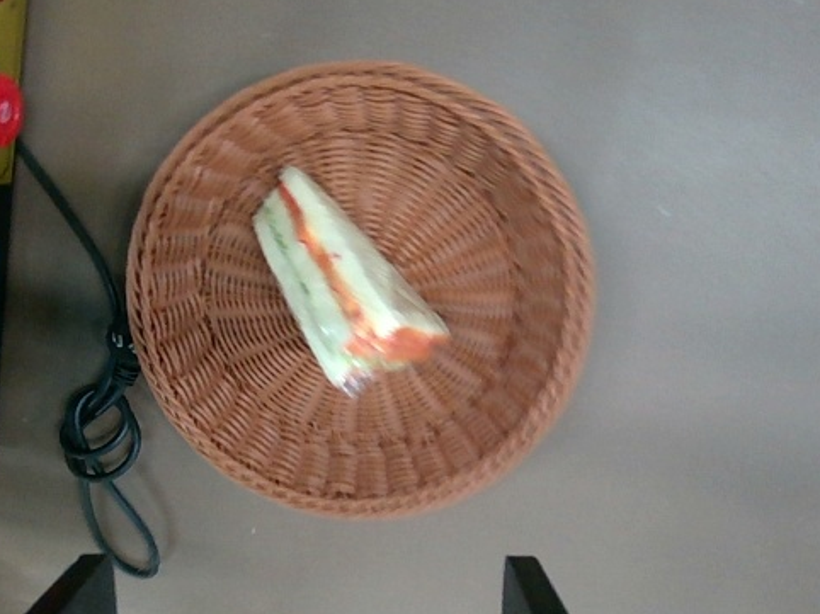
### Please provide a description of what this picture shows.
A wrapped sandwich wedge lies in a round brown woven basket on a grey surface, with a dark cable and part of a yellow object with a red button to the left and two dark gripper fingers at the bottom edge.

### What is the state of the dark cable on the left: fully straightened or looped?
Looped and bundled

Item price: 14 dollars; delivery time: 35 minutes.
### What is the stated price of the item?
14 dollars

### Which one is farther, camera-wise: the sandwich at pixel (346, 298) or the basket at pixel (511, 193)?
The basket

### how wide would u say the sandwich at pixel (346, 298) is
Approx. 6 cm

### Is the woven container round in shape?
Yes, the woven container is round.

